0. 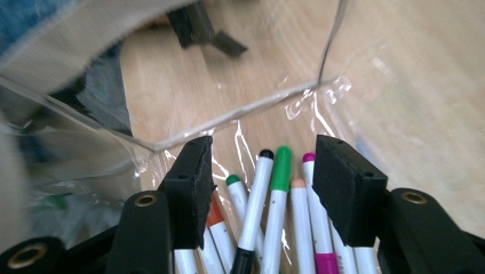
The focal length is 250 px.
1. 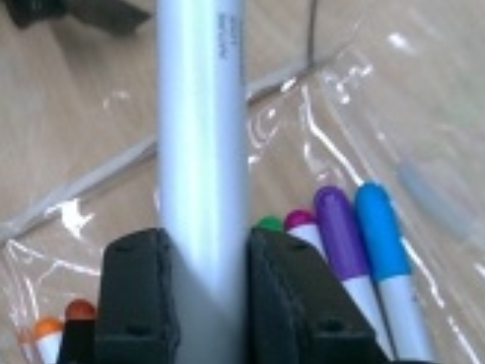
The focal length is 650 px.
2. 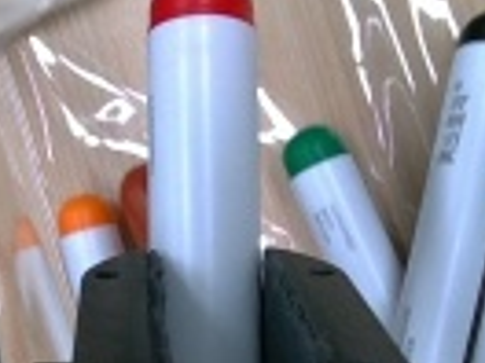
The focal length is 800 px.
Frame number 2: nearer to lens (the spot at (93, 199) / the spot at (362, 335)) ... the spot at (362, 335)
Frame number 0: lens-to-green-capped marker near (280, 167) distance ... 23.5 cm
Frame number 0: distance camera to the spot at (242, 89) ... 28.4 cm
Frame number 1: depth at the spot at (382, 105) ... 34.5 cm
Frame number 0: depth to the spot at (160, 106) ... 29.1 cm
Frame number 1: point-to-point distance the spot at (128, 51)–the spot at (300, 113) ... 10.1 cm
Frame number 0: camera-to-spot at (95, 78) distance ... 31.6 cm
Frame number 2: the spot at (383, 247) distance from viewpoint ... 17.9 cm
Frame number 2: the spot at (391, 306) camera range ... 17.6 cm
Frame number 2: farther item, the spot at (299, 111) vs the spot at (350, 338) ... the spot at (299, 111)
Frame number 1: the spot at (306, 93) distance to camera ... 34.9 cm
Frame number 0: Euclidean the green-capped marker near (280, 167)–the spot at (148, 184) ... 14.2 cm
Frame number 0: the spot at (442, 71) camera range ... 25.6 cm
